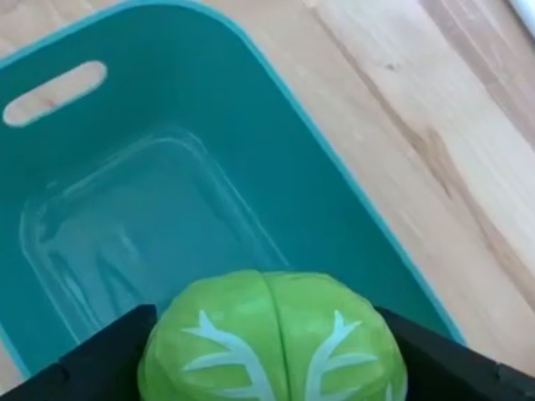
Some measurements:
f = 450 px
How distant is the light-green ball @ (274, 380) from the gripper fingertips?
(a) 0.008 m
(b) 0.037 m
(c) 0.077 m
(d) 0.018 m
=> b
